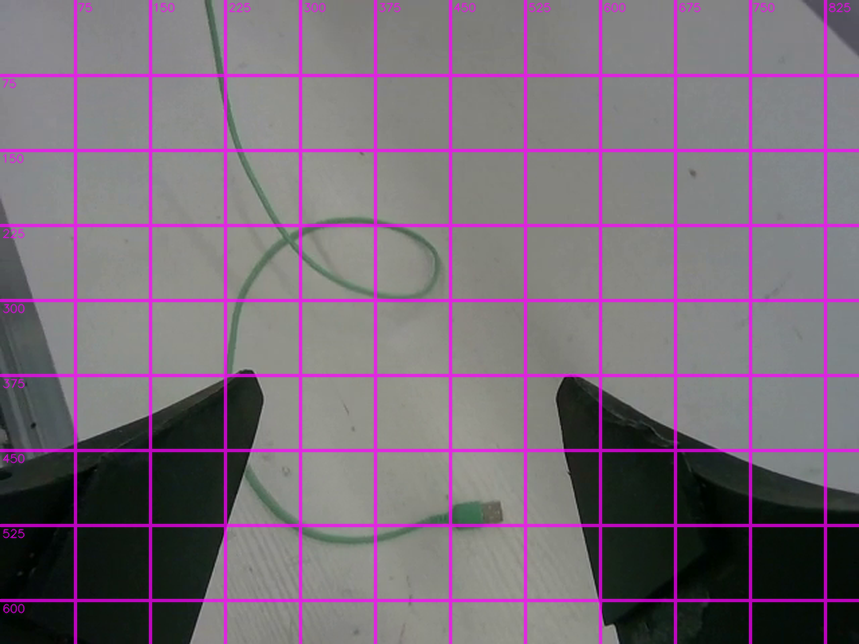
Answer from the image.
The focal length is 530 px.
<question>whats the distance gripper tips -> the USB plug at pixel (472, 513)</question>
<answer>19.7 cm.</answer>
